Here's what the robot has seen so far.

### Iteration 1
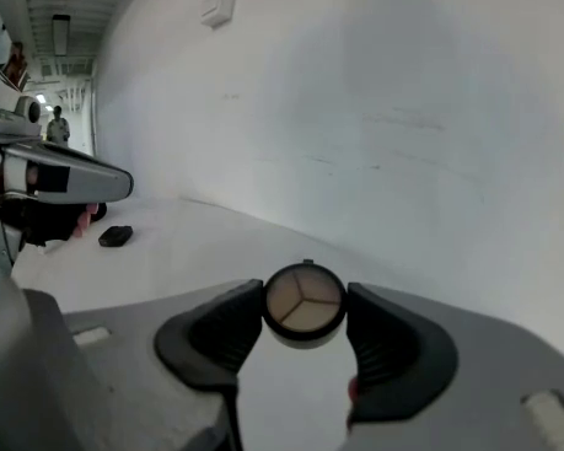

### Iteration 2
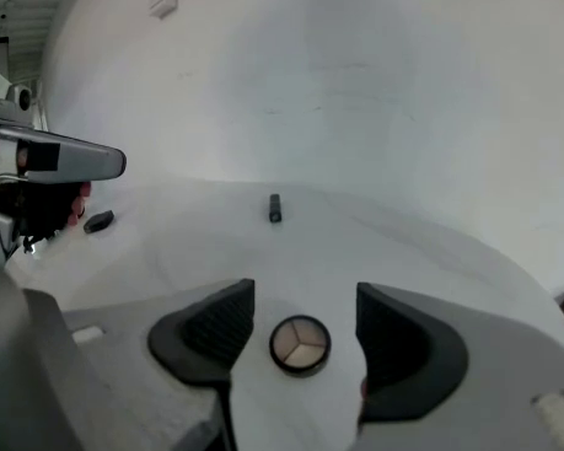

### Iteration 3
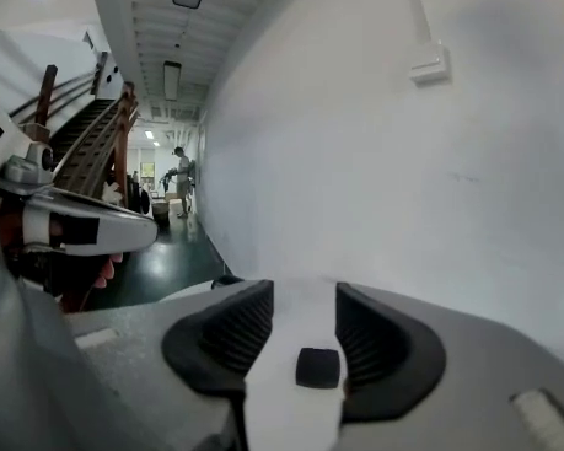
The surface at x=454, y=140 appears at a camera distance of 25.9 centimetres.
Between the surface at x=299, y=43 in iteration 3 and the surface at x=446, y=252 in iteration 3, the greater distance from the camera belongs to the surface at x=299, y=43 in iteration 3.
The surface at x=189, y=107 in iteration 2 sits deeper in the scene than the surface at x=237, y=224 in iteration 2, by 11.4 centimetres.
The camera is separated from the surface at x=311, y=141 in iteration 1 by 33.6 centimetres.
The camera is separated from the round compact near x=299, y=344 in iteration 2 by 14.0 centimetres.
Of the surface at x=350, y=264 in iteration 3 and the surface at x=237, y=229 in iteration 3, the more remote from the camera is the surface at x=237, y=229 in iteration 3.
